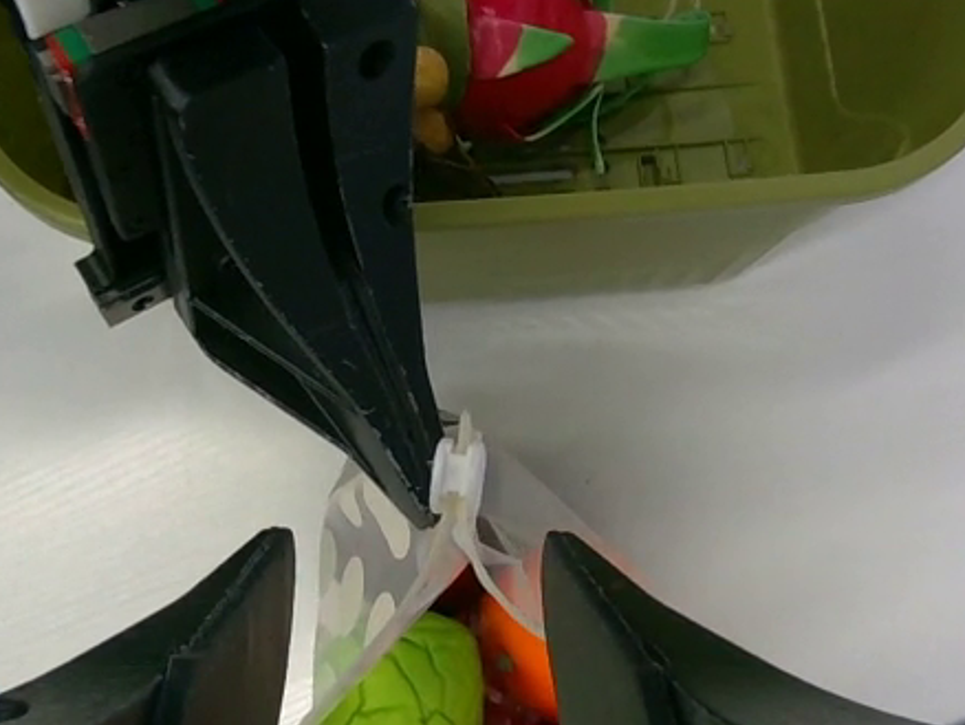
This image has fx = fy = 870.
If you covered the left half of this photo with your hand, would most of the smooth plastic tub at column 869, row 16 still be visible? Answer: Yes
Suppose the planner mirrors the frame horizontally. Which side, left or right, holds the smooth plastic tub at column 869, row 16? Answer: Left
